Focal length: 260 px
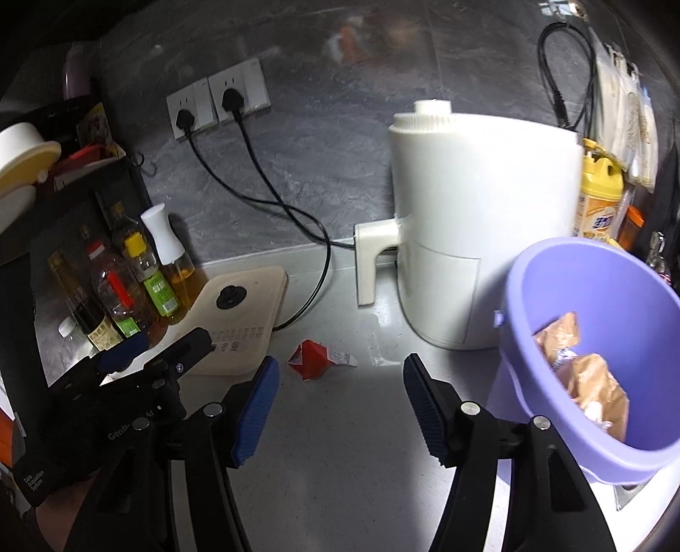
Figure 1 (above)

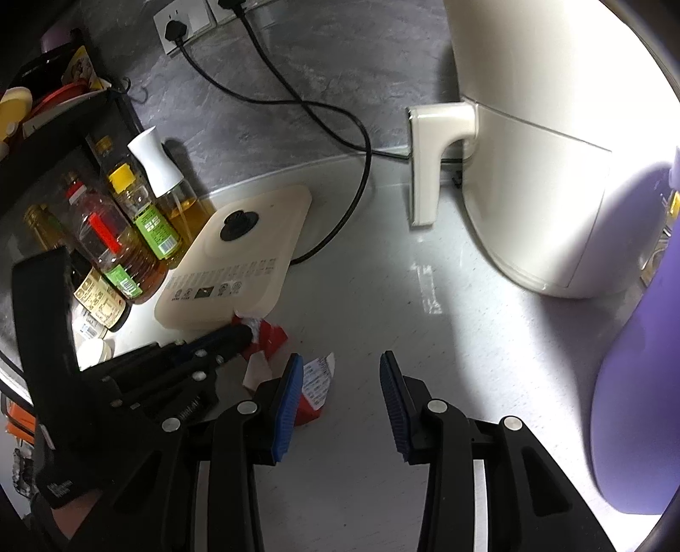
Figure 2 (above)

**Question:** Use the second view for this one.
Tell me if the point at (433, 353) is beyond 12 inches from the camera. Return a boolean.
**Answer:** False

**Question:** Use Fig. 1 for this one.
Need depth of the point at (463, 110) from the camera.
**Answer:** ~11.9 inches.

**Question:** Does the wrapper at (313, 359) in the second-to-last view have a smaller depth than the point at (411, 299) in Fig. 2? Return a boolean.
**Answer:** False

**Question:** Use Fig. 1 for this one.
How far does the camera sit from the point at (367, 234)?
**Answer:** ~11.5 inches.

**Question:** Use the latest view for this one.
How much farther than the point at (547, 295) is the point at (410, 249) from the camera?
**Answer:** ~3.0 inches.

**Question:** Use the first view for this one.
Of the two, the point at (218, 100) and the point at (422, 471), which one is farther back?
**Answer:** The point at (218, 100).

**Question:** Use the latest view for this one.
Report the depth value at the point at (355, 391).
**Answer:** ~6.8 inches.

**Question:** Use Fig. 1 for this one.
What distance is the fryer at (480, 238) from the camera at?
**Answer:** ~7.6 inches.

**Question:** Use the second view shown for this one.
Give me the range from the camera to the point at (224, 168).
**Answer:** ~13.7 inches.

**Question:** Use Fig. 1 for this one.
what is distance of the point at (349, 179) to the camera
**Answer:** ~15.3 inches.

